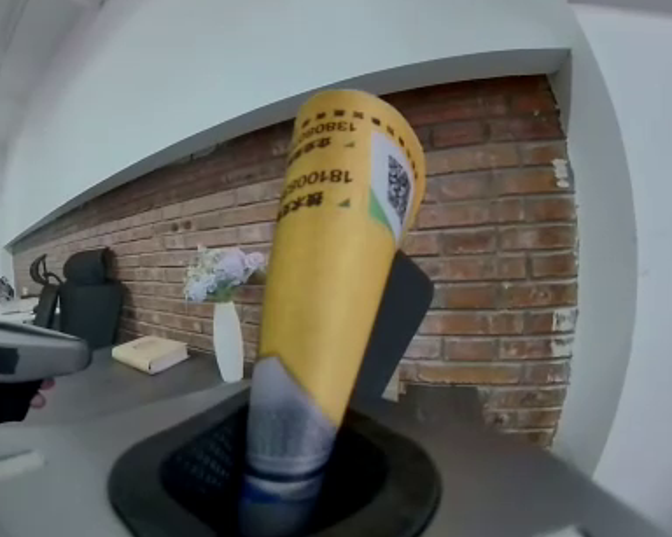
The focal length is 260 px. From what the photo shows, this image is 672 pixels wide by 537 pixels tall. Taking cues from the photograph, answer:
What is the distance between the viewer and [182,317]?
33.06 inches

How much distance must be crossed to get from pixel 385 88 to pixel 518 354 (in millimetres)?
633

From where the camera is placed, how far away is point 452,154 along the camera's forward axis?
53.7 centimetres

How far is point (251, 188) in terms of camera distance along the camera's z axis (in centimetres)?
69.8

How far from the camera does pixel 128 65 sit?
64.2cm

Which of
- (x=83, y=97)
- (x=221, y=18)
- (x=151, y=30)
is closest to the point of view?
(x=221, y=18)

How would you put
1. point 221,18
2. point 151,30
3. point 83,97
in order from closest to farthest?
point 221,18 < point 151,30 < point 83,97

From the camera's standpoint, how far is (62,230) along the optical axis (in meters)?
1.22

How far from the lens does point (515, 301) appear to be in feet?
1.73

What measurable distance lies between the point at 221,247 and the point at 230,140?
1.088ft

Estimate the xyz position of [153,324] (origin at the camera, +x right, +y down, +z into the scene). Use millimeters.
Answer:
(-734, 240, 908)

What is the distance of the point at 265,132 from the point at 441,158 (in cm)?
46.5

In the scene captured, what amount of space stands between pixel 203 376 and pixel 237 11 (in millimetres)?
1009

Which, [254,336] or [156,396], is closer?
[156,396]

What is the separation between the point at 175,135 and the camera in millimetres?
599

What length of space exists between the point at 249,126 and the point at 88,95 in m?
1.03

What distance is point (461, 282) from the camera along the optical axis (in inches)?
22.07

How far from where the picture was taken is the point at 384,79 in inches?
18.09

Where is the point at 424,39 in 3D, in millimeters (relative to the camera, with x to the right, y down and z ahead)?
(182, -418, 393)

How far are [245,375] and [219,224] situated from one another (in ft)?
1.48

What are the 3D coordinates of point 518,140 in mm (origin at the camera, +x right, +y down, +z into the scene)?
(399, -262, 488)

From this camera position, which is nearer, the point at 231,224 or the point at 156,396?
the point at 156,396

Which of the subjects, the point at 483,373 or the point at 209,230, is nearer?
the point at 483,373
